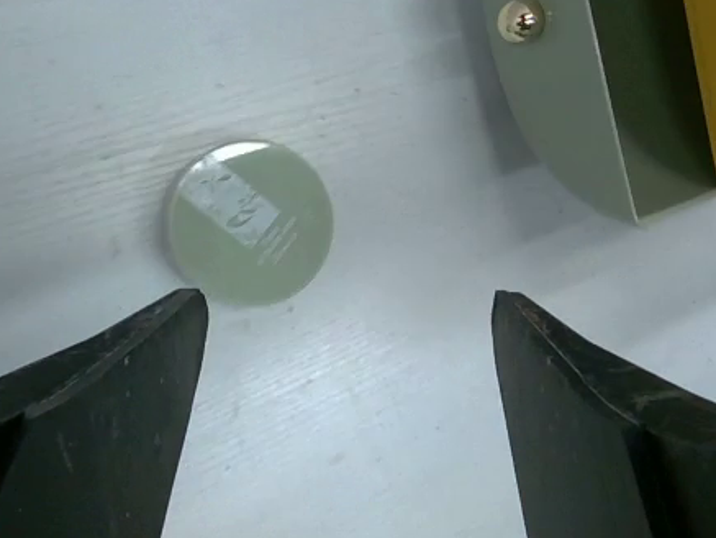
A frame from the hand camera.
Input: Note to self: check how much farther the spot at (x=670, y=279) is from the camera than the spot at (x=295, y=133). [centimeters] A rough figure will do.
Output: 11 centimetres.
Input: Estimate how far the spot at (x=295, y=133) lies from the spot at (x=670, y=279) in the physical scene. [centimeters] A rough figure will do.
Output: 28 centimetres.
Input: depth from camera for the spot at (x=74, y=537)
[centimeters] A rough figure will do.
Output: 9 centimetres.
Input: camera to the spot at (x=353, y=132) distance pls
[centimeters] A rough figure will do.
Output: 34 centimetres.
